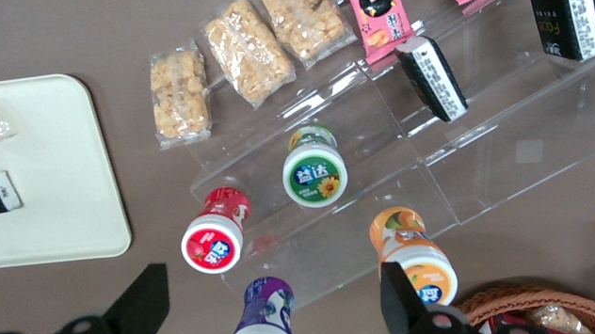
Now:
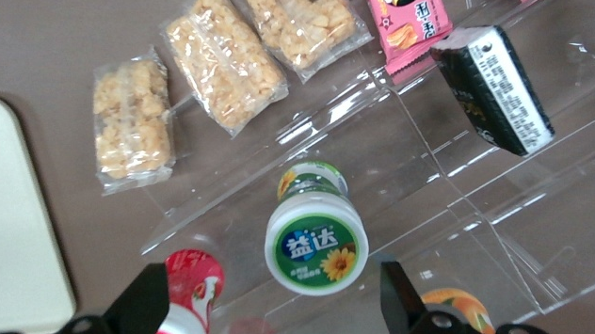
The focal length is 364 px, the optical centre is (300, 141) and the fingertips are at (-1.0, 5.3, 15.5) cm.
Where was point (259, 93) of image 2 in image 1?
[275, 77]
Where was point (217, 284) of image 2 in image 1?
[245, 210]
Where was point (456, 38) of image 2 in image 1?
[409, 43]
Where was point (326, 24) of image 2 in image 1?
[323, 28]
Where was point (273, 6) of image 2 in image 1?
[285, 12]
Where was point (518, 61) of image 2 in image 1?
[444, 61]
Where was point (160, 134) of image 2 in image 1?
[202, 105]
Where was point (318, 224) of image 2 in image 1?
[316, 161]
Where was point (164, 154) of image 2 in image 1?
[205, 120]
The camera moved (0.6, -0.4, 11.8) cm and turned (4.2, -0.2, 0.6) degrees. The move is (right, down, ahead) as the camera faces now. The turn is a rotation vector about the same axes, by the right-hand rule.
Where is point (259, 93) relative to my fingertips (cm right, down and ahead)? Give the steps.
In image 1: (275, 77)
Lens distortion: small
With the camera's turn undone = (275, 77) rotated by (-4.2, 0.2, -0.6) degrees = (276, 104)
Shift in x = 276 − 259 = 17 px
Pixels from centre = 276 − 300 = -24 px
Depth = (focal length × move right − pixels from centre × move ahead) / shift = (364 × 0.6 − (-24) × 11.8) / 17 = (218.4 − (-283.2)) / 17 = 501.6 / 17 = 29.5 cm
Right of the camera = (x − centre x) × depth / focal length = (259 − 300) × 29.5 / 364 = -3.3 cm
Down from the camera = (y − centre y) × depth / focal length = (93 − 141) × 29.5 / 364 = -3.9 cm
Offset = (right, down, depth) − fingertips = (-3.3, -3.9, 29.5) − (-1.0, 5.3, 15.5) = (-2.3, -9.2, 14.0) cm
Between the fingers? no
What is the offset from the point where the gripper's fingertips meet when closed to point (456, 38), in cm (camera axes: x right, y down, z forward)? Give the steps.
In image 1: (409, 43)
Lens distortion: small
With the camera's turn undone = (409, 43) rotated by (-4.2, 0.2, -0.6) degrees = (408, 70)
Shift in x = 408 − 456 = -48 px
Pixels from centre = 408 − 300 = 108 px
Depth = (focal length × move right − pixels from centre × move ahead) / shift = (364 × 0.6 − 108 × 11.8) / (-48) = (218.4 − 1274.4) / (-48) = -1056 / (-48) = 22.0 cm
Right of the camera = (x − centre x) × depth / focal length = (456 − 300) × 22.0 / 364 = 9.4 cm
Down from the camera = (y − centre y) × depth / focal length = (38 − 141) × 22.0 / 364 = -6.2 cm
Offset = (right, down, depth) − fingertips = (9.4, -6.2, 22.0) − (-1.0, 5.3, 15.5) = (10.4, -11.5, 6.5) cm
Between the fingers? no
